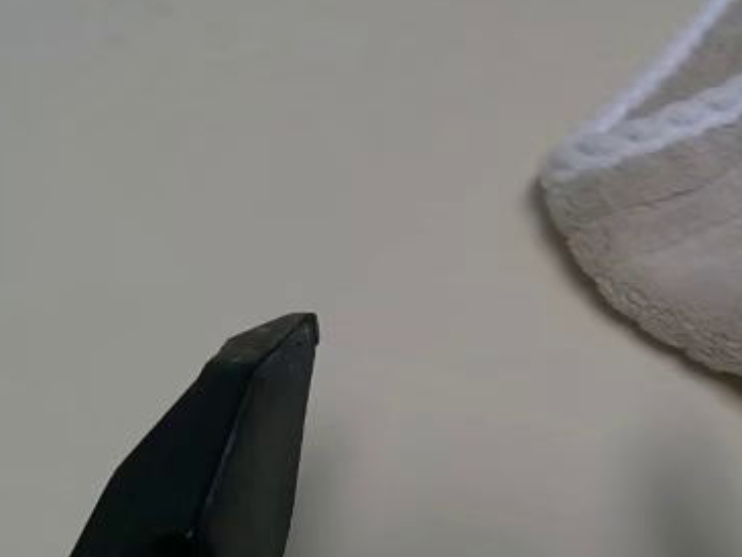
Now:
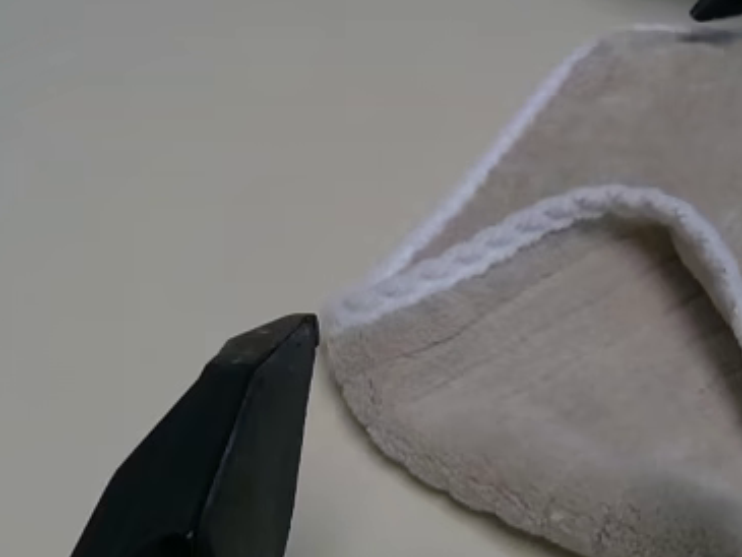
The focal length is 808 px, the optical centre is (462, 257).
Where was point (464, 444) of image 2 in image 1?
[706, 302]
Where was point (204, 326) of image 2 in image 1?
[411, 168]
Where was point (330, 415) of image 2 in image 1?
[545, 268]
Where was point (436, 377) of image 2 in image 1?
[670, 232]
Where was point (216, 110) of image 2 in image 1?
out of view
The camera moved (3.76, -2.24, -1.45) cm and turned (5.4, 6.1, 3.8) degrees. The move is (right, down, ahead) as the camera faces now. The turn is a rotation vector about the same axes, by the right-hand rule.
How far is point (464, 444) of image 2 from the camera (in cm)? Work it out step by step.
Match in image 1: (706, 302)
Lens distortion: small
Without the rotation = (706, 302) rotated by (-5.4, -6.1, -3.8) degrees = (621, 364)
Disparity in x = 621 − 464 = 157 px
Pixels from centre = 621 − 462 = 159 px
Depth = (focal length × move right − pixels from centre × move ahead) ÷ disparity = (808 × 3.76 − 159 × (-1.45)) ÷ 157 = (3038.08 − (-230.55)) ÷ 157 = 3268.63 ÷ 157 = 20.8 cm
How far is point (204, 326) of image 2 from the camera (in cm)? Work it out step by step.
Match in image 1: (411, 168)
Lens distortion: small
Without the rotation = (411, 168) rotated by (-5.4, -6.1, -3.8) degrees = (321, 250)
Disparity in x = 321 − 204 = 117 px
Pixels from centre = 321 − 462 = -141 px
Depth = (focal length × move right − pixels from centre × move ahead) ÷ disparity = (808 × 3.76 − (-141) × (-1.45)) ÷ 117 = (3038.08 − 204.45) ÷ 117 = 2833.63 ÷ 117 = 24.2 cm
